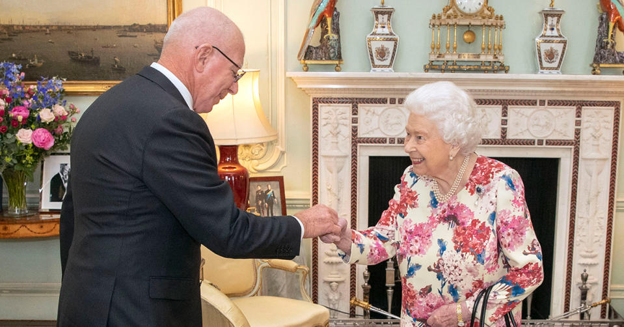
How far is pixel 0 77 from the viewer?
3785 millimetres

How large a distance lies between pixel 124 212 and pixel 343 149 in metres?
2.52

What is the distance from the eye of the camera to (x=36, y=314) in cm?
423

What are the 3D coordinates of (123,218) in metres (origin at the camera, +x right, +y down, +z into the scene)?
(-0.51, 0.15, 1.55)

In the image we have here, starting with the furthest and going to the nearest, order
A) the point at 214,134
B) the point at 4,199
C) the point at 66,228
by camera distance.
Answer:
the point at 4,199 → the point at 214,134 → the point at 66,228

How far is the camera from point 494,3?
12.8 feet

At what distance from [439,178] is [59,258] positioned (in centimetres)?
324

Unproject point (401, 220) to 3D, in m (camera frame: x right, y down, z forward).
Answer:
(0.34, 0.22, 2.16)

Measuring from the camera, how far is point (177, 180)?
1504mm

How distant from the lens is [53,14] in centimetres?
391

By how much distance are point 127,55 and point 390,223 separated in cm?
252

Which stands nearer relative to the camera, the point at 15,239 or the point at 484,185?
the point at 484,185

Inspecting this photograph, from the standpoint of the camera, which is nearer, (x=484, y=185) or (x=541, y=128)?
(x=484, y=185)

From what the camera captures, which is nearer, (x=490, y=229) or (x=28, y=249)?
(x=490, y=229)

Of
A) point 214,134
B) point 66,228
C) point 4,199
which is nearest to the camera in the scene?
point 66,228

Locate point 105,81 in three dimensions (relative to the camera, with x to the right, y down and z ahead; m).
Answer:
(-1.44, -0.57, 3.97)

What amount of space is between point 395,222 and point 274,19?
2.19 m

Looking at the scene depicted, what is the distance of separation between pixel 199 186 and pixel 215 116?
2035mm

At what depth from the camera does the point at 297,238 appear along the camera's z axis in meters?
1.78

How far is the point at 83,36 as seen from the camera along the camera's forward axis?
154 inches

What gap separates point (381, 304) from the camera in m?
4.32

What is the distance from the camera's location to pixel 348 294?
13.4ft

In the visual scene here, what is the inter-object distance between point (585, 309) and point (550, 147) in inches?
43.6
